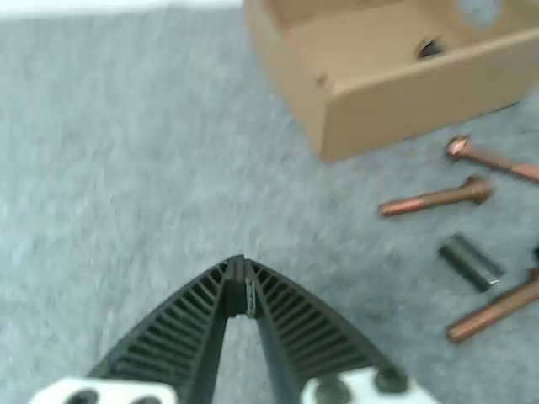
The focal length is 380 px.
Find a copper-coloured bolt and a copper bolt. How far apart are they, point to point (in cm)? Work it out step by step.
Copper-coloured bolt: pixel (459, 147), depth ~ 27.5 cm
Copper bolt: pixel (476, 189), depth ~ 25.4 cm
Gap in the image plane ~ 3.1 cm
Depth gap = 27.5 - 25.4 = 2.1 cm
Straight-line distance = sqrt(gap in the image plane**2 + depth gap**2) = sqrt(3.1**2 + 2.1**2) = 3.7 cm
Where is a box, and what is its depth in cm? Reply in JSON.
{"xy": [341, 59], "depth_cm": 35.7}
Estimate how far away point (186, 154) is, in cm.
29.8
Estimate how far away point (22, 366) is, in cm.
21.2
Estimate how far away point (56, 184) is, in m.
0.284
